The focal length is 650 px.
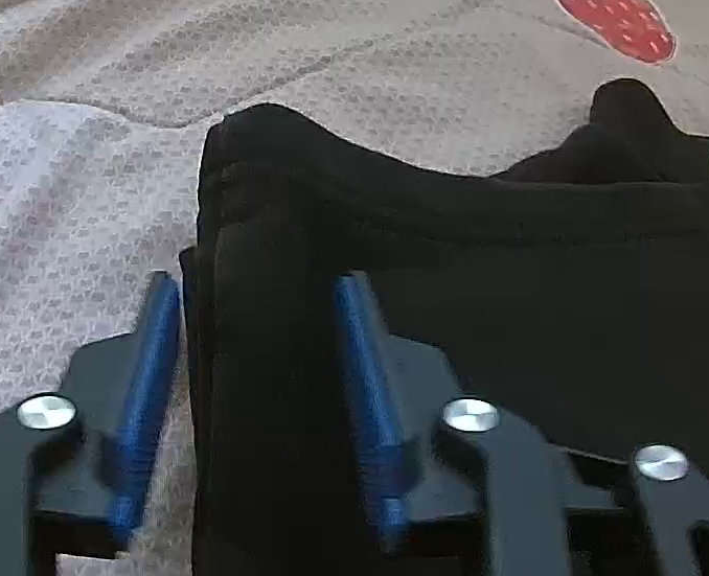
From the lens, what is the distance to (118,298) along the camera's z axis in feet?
0.523

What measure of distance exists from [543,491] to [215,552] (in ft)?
0.218

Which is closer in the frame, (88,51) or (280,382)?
(280,382)

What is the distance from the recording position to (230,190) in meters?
0.135

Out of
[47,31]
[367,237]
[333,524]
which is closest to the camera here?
[333,524]

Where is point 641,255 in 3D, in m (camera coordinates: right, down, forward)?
(0.085, -0.006, 0.177)

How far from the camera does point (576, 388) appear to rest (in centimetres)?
14.7

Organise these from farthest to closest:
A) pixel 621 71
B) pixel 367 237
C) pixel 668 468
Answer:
pixel 621 71, pixel 367 237, pixel 668 468

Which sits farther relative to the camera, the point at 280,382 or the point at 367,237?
the point at 367,237

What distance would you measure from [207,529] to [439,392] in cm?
5.4

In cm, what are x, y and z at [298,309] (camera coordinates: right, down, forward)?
(-1.1, 0.4, 13.0)

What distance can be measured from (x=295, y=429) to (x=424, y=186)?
70 millimetres

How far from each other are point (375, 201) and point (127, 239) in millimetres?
70

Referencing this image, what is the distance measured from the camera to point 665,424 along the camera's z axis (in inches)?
5.70

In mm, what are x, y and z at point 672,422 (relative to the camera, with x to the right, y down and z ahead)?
(79, 37, 145)

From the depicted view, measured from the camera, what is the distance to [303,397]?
125 millimetres

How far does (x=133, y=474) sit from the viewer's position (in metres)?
0.078

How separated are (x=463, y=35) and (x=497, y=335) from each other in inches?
5.49

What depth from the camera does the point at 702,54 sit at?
258 mm

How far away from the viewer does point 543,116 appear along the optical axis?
222 mm

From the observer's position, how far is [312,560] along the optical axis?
0.378ft

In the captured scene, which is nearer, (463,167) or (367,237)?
(367,237)

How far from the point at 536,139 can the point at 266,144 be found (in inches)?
4.59
